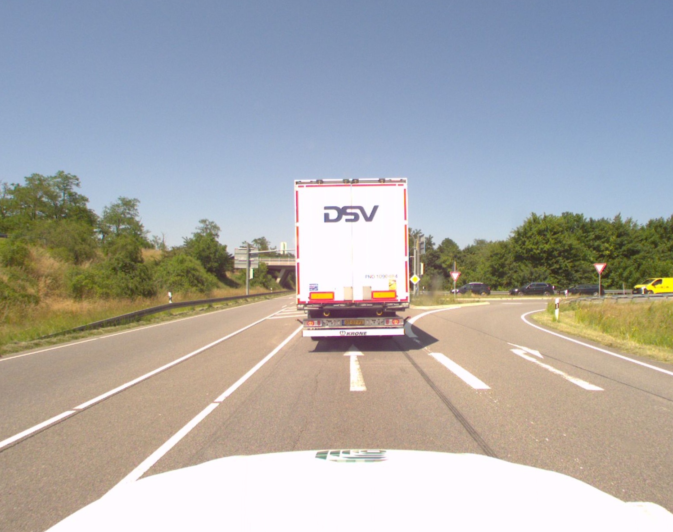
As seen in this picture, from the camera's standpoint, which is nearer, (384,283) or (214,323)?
(384,283)

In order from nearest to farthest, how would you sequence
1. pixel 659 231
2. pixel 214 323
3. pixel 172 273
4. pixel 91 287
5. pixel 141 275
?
pixel 214 323 → pixel 91 287 → pixel 141 275 → pixel 172 273 → pixel 659 231

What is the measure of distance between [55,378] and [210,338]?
5766 millimetres

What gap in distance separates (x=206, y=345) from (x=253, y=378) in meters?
4.81

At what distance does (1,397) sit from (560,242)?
56860mm

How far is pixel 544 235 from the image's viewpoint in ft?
171

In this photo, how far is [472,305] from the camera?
3030 centimetres

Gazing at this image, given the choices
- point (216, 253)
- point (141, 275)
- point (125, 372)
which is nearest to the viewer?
point (125, 372)

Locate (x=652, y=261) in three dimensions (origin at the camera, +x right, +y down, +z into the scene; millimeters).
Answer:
(37677, -445, 51321)

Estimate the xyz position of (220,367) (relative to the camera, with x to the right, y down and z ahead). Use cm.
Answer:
(-221, 192, 828)

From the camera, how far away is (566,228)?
182 feet

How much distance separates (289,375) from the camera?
7.44 m

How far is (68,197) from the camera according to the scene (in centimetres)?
6672

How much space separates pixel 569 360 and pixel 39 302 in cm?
2170

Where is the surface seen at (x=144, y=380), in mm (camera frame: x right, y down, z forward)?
(-3192, 1898, 7267)

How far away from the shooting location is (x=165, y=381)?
722 centimetres

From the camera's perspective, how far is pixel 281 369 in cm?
809

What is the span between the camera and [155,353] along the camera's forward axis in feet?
34.5

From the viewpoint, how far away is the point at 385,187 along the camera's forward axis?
10351 mm

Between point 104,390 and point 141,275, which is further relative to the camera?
point 141,275

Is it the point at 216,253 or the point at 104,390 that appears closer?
the point at 104,390

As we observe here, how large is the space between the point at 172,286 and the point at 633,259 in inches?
2040

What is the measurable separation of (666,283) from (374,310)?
46138 millimetres
